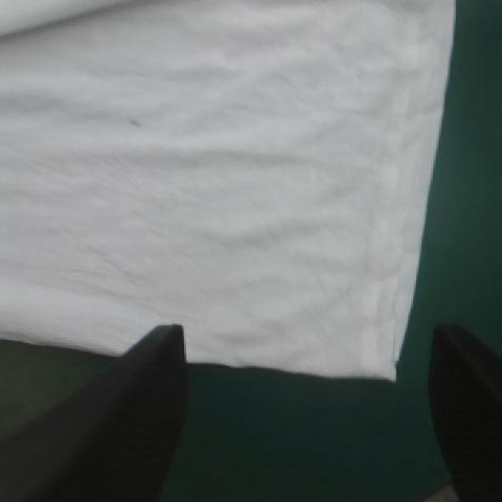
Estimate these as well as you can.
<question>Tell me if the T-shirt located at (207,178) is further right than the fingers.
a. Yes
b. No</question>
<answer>b</answer>
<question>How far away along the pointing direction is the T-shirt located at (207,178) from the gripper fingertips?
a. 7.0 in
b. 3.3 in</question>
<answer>a</answer>
